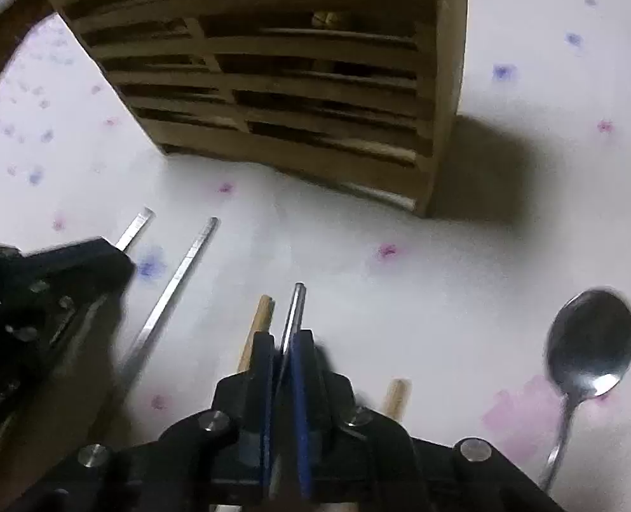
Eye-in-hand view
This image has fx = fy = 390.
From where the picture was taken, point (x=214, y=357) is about 5in away.
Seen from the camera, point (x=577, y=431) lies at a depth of 4in.
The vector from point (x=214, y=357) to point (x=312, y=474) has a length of 3in.
